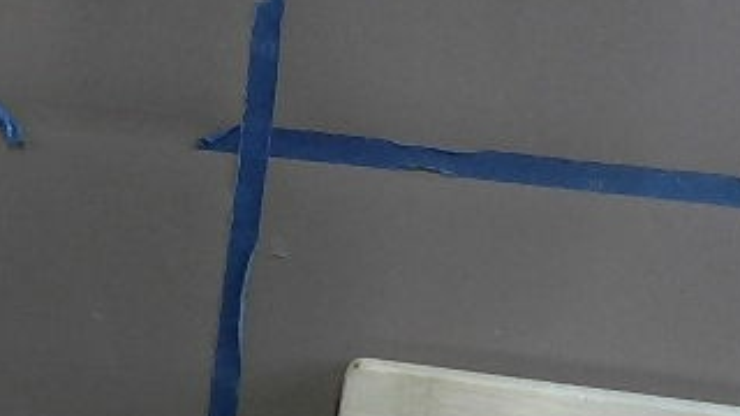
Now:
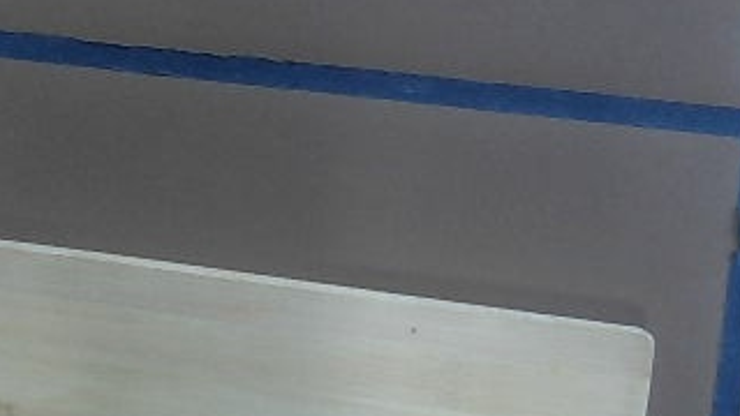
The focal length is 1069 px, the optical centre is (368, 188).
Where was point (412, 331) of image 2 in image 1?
out of view
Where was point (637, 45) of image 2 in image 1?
out of view
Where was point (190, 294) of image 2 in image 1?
out of view
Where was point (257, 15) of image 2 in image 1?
out of view
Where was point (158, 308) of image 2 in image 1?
out of view
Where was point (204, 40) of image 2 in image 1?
out of view
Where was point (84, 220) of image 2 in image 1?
out of view
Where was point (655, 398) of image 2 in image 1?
out of view
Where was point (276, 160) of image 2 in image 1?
out of view
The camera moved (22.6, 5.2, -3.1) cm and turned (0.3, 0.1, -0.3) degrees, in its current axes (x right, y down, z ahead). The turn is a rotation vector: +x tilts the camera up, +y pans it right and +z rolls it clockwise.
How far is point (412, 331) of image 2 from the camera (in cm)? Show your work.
In image 1: out of view, so can't triangulate
Estimated depth ≈ 36.5 cm
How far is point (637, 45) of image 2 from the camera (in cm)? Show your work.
In image 1: out of view, so can't triangulate
Estimated depth ≈ 37.5 cm
